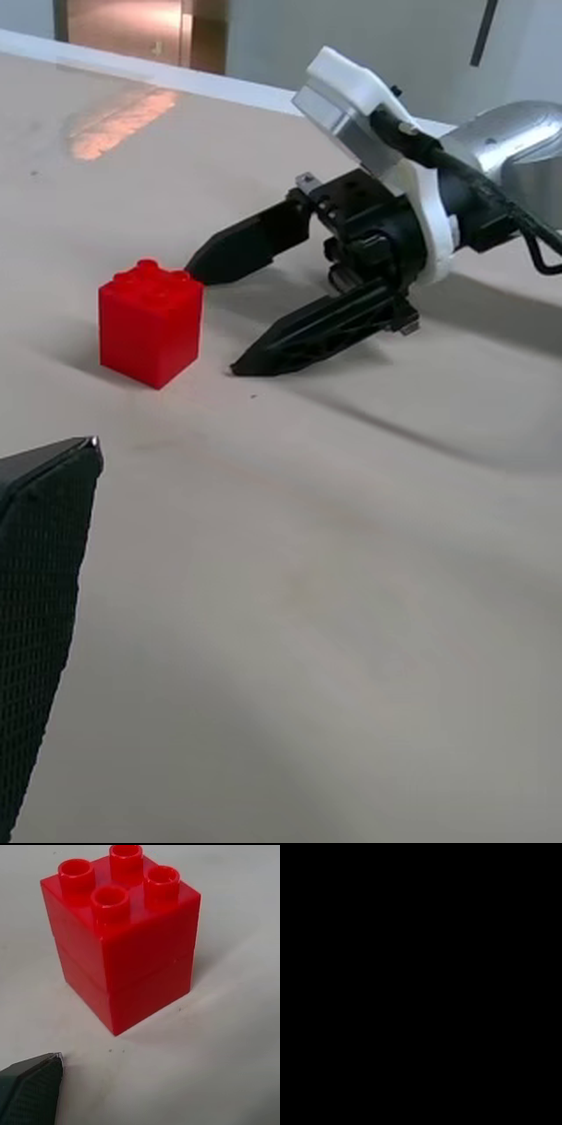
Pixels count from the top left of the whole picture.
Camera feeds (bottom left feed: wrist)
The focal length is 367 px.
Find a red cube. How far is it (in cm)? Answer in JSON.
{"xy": [122, 943], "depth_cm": 8.5}
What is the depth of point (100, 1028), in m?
0.108
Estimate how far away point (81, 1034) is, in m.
0.107
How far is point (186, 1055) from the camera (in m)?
0.102
